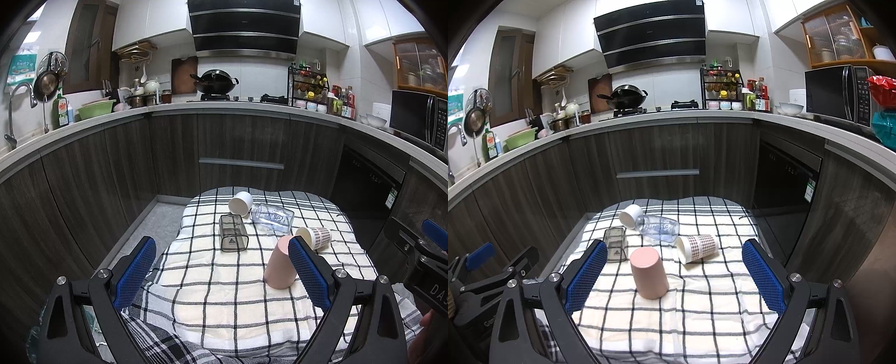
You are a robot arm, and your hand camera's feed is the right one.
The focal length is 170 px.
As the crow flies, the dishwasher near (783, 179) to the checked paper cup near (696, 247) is 0.607 metres.
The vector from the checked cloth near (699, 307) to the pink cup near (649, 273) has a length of 0.135 metres.
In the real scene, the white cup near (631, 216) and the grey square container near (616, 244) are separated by 0.105 metres, point to point.
